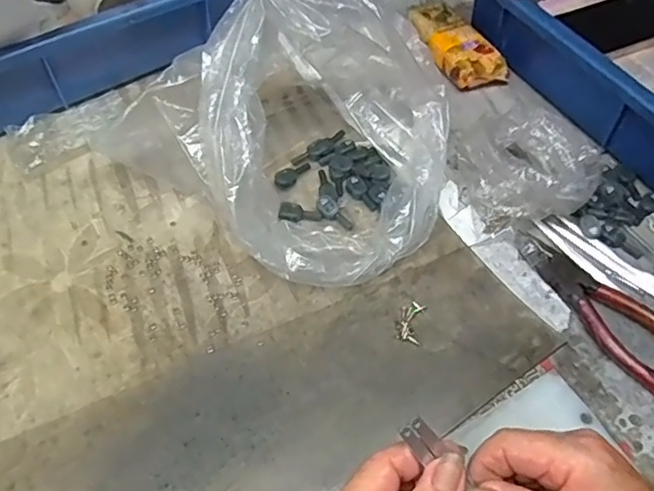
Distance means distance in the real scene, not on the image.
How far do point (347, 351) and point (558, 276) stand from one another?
0.537ft

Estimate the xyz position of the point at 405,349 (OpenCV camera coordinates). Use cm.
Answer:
(5.3, 7.0, 38.3)

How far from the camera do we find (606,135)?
47.7 centimetres

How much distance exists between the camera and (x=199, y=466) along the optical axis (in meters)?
0.337

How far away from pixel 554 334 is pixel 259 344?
7.91 inches

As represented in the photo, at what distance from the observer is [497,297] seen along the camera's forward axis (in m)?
0.406

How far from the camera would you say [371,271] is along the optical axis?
0.395m

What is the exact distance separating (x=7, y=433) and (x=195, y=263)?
0.523 feet

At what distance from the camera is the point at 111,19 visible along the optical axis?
0.462 meters

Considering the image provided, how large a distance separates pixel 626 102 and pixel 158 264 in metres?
0.373

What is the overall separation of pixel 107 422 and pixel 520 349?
0.272 metres

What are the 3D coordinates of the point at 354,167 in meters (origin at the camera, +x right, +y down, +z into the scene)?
(0.023, -0.064, 0.464)

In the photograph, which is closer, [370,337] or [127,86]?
[370,337]

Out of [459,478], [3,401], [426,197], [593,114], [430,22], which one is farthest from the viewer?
[430,22]

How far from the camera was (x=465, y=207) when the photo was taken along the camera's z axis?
1.486 feet

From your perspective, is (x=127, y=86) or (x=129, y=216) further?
(x=127, y=86)

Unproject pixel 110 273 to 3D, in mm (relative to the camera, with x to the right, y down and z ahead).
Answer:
(-159, 21, 415)

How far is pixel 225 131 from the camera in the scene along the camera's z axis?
0.384 m

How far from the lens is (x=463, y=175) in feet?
1.489

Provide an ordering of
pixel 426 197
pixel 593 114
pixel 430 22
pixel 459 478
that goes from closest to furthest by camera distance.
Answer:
pixel 459 478 → pixel 426 197 → pixel 593 114 → pixel 430 22

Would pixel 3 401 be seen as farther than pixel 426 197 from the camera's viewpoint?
No

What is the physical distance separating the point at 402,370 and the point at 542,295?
121 mm

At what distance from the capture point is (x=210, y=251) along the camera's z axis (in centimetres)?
42.7
